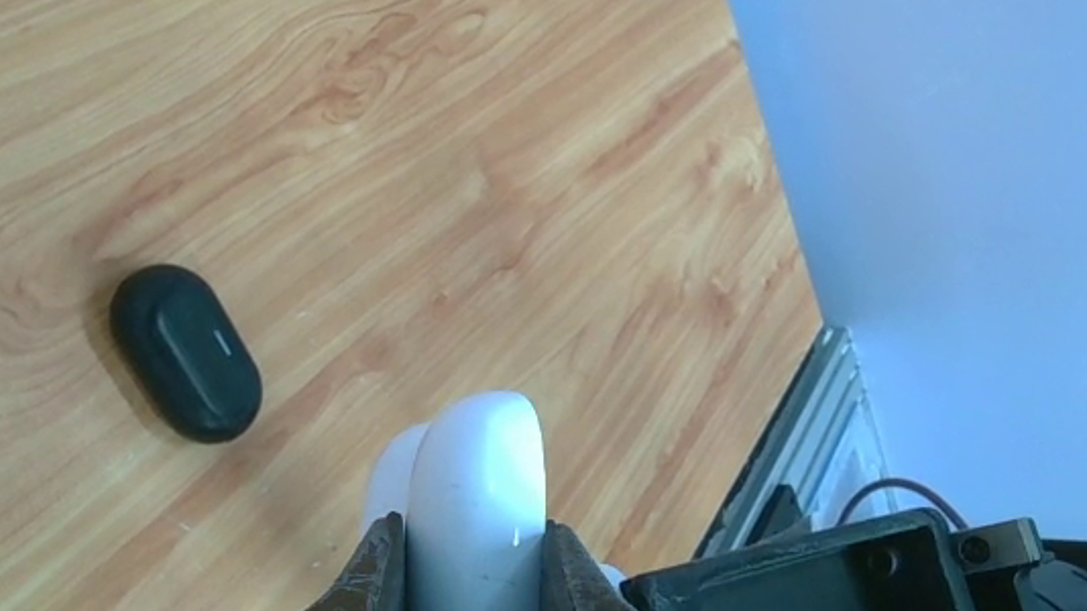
Quick check: the black oval case at <174, 332> wider than 0.047 m? Answer in JSON.
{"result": false}
How long is the black oval case at <174, 332>, measured along its longest visible side (metres)? Roughly is fine. Answer in JSON.
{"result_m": 0.06}
Checking: how far is the black oval case at <174, 332> from my camera right now (metres)? Roughly is fine. Answer in JSON.
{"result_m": 0.30}
